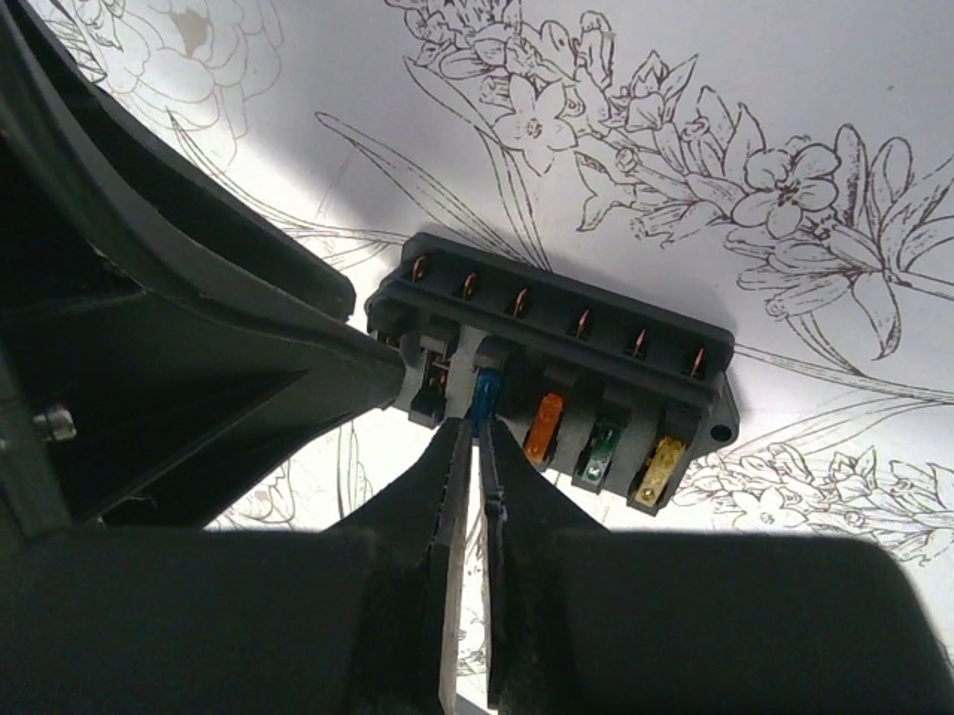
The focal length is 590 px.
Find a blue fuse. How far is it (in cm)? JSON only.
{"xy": [488, 379], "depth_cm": 14.7}
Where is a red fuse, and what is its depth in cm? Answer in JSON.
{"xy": [552, 405], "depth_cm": 14.3}
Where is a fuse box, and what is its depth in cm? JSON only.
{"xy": [607, 383], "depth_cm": 14.3}
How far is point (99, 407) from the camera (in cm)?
9.6
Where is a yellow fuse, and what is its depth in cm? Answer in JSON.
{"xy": [671, 447], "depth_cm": 13.7}
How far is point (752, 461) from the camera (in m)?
0.169
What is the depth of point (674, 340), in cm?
15.2
